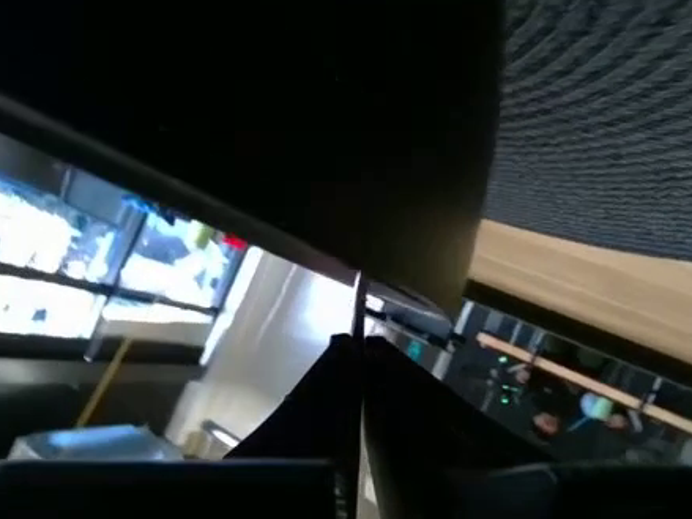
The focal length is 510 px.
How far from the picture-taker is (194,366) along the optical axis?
5025mm

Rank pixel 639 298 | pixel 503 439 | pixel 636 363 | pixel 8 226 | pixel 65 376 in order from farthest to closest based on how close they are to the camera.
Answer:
1. pixel 65 376
2. pixel 8 226
3. pixel 636 363
4. pixel 639 298
5. pixel 503 439

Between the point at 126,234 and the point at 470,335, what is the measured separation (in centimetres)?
268.5

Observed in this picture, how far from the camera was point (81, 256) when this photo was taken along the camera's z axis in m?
3.663

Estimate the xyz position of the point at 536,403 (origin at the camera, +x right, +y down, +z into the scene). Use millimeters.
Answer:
(1136, 860, 3103)

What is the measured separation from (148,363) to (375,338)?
16.103 feet

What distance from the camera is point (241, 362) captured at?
479.6 centimetres

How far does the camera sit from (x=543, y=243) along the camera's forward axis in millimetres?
273

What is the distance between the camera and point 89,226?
3.639m

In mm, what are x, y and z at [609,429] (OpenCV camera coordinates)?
(1502, 976, 2981)

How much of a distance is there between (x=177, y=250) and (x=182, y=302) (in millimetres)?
532

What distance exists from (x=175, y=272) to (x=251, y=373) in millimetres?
1159

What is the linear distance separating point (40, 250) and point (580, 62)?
12.843 feet

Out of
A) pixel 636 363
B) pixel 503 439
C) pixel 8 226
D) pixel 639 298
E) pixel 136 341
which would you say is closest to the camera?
pixel 503 439

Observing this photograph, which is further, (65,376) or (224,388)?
(224,388)

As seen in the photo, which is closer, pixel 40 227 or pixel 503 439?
pixel 503 439

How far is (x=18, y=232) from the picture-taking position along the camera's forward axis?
3.215 meters

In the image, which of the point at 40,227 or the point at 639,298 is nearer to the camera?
the point at 639,298

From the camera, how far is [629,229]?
0.192m

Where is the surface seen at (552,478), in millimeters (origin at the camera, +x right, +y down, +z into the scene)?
(16, 17, 40)

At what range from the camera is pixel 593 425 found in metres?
3.004

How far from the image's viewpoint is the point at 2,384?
133.19 inches

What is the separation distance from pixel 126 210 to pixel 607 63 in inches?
161.08
